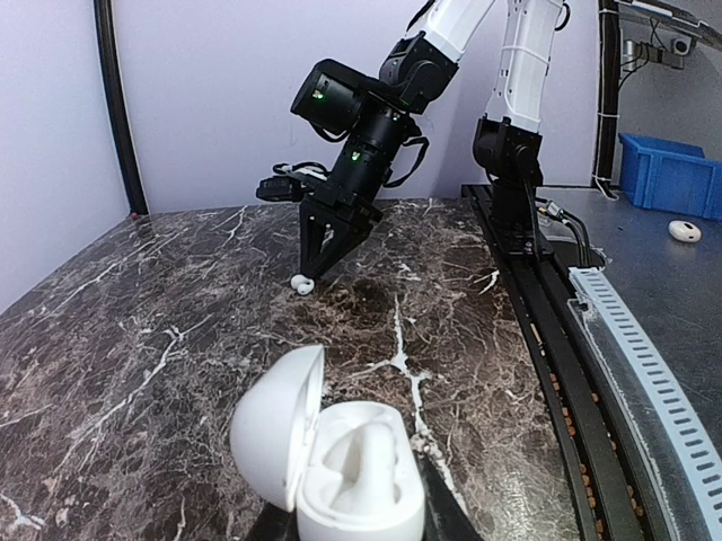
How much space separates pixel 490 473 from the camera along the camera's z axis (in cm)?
20.8

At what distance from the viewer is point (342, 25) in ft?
1.966

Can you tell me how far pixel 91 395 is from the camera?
0.286 m

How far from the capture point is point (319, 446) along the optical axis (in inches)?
2.95

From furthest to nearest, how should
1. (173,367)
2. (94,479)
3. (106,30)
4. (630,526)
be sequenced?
1. (106,30)
2. (173,367)
3. (94,479)
4. (630,526)

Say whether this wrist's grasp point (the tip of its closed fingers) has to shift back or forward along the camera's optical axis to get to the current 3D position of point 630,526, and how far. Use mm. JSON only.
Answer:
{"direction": "forward", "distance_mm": 59}

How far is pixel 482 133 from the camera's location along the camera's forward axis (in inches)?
18.29

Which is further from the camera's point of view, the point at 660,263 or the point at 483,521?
the point at 660,263

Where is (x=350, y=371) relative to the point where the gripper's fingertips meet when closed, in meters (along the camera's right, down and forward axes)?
(-0.004, 0.026, 0.213)

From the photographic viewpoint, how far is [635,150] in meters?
0.540

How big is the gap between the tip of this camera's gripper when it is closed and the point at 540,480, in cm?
17.0

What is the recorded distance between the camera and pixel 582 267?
1.334 ft

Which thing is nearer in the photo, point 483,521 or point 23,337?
point 483,521

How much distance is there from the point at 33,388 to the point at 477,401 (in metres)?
0.419

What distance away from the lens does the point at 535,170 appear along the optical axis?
1.429ft

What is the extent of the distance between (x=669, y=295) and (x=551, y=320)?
0.563 ft

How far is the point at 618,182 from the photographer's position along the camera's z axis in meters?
0.651

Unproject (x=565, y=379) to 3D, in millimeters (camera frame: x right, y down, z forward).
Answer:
(169, 85, 266)

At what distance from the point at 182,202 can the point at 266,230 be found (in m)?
0.358

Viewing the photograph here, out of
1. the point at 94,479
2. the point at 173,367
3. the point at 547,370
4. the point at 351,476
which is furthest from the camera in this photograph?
the point at 173,367

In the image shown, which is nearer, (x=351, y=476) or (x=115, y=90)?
(x=351, y=476)

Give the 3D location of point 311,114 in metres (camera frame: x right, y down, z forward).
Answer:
(-0.040, -0.159, 0.368)

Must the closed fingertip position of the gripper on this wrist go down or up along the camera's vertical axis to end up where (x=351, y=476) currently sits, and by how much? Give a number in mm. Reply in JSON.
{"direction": "up", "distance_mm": 17}

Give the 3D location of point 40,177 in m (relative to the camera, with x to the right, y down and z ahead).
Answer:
(-0.566, -0.171, 0.529)

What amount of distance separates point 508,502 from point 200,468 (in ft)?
0.712

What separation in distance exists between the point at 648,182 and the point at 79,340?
0.882 m

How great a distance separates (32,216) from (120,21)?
46.8 centimetres
